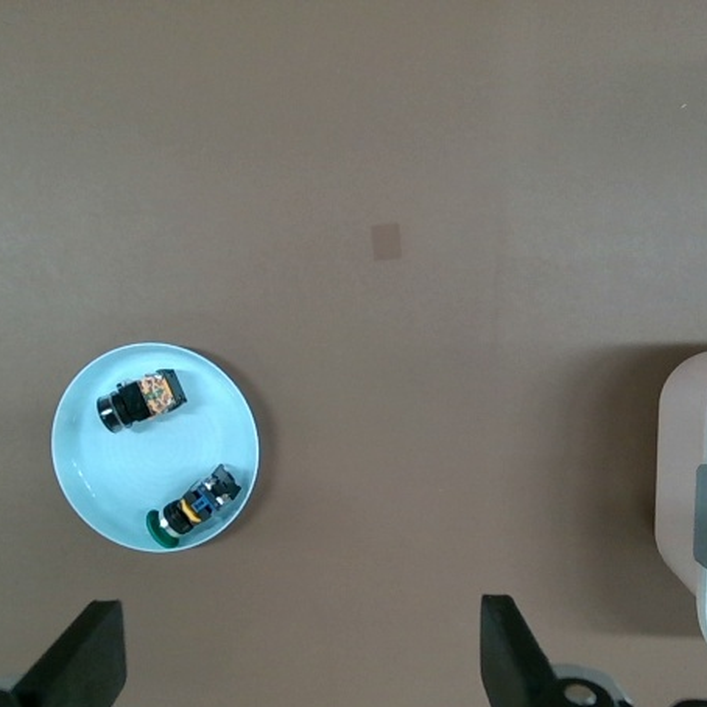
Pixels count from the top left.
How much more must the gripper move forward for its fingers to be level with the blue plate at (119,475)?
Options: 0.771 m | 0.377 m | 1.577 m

0.377 m

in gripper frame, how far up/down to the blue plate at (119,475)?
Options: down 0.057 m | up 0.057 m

down 0.057 m

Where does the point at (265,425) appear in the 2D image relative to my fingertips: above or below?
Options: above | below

above

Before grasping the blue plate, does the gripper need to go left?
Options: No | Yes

Yes

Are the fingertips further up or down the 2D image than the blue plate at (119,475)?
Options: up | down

down

